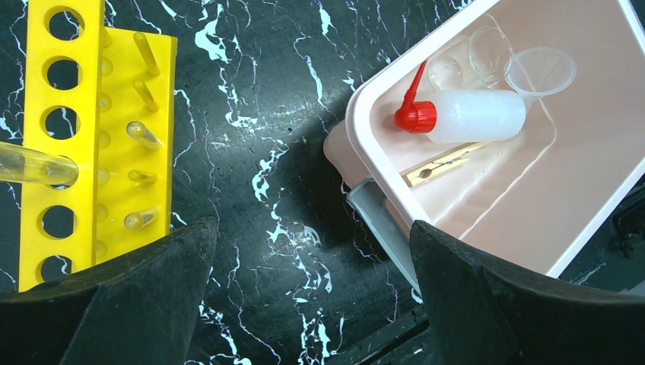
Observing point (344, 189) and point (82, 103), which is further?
point (344, 189)

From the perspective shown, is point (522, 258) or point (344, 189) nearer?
point (522, 258)

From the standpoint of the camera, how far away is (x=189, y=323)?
11.9 centimetres

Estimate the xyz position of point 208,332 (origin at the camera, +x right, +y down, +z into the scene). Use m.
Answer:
(-0.105, 0.143, 0.319)

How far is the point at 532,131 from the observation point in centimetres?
41.3

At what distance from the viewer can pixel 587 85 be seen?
1.120 feet

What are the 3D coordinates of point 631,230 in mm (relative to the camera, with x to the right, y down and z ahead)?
(480, 69, 495)

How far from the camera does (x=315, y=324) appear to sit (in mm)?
351

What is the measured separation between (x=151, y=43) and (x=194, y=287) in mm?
260

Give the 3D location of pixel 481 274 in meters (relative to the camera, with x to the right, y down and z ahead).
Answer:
(0.043, 0.023, 0.086)

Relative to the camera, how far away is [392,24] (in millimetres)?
382

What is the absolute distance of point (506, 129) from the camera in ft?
1.190

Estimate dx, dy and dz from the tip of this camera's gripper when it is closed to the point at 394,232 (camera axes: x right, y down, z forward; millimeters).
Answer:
(58, 16, 87)

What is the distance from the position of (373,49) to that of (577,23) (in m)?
0.197

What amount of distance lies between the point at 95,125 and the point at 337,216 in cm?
23.4

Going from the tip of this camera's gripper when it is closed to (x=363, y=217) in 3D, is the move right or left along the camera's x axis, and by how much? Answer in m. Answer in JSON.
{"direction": "right", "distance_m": 0.035}

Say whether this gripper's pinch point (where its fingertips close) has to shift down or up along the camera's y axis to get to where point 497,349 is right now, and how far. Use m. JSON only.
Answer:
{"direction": "down", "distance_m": 0.022}

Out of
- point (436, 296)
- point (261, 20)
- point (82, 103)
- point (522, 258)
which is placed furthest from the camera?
point (261, 20)

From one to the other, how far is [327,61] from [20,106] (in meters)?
0.283

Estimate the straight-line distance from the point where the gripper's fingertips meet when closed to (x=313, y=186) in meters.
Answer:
0.203

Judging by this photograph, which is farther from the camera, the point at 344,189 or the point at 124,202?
the point at 344,189

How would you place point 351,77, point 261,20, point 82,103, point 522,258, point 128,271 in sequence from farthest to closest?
point 351,77 > point 261,20 > point 522,258 > point 82,103 > point 128,271

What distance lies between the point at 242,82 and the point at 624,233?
0.591 m

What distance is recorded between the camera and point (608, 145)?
0.332m

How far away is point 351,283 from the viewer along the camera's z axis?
0.364 m

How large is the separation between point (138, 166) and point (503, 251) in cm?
34.2

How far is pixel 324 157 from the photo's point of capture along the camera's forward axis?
35.5 cm
